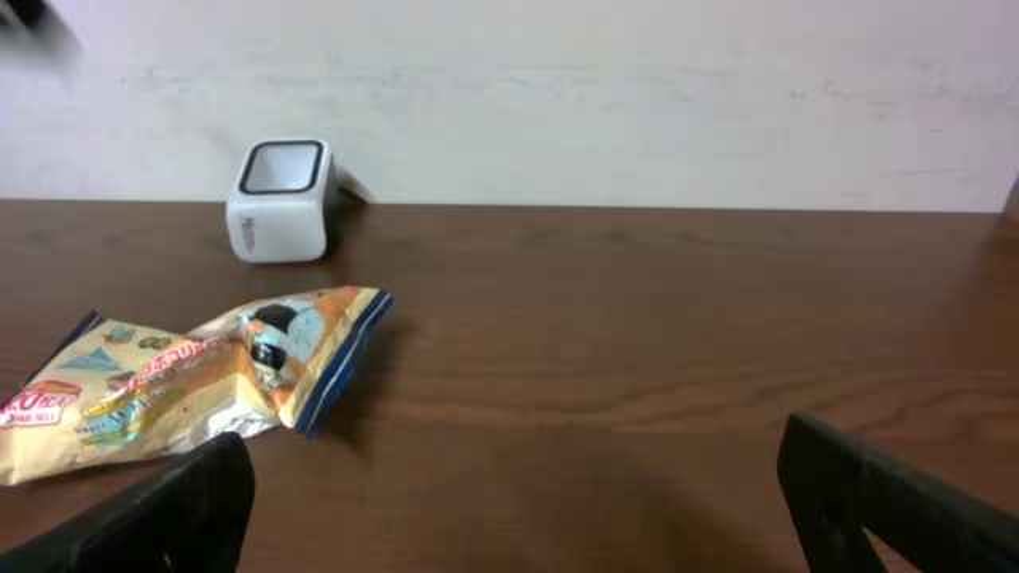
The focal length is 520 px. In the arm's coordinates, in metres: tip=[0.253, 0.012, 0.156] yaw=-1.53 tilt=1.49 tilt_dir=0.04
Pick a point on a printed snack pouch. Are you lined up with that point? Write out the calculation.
Printed snack pouch: at (139, 389)
Spot straight below the gripper: below the picture
Offset right in the picture ~ -0.208 m
Offset up in the picture ~ 0.156 m
Picture right, in the arm's axes = (cos(yaw), sin(yaw)) = (cos(-1.53), sin(-1.53)) = (0.041, -0.999)
Picture up, in the arm's axes = (-sin(yaw), cos(yaw)) = (0.999, 0.041)
Move = offset right * picture right + offset up * picture up = -0.208 * (0.041, -0.999) + 0.156 * (0.999, 0.041) = (0.147, 0.214) m
Target = tip + move = (0.253, 0.012) + (0.147, 0.214) = (0.400, 0.226) m
Length of the move = sqrt(0.147**2 + 0.214**2) = 0.260 m
Lined up (within 0.02 m)? 0.260 >= 0.02, so no
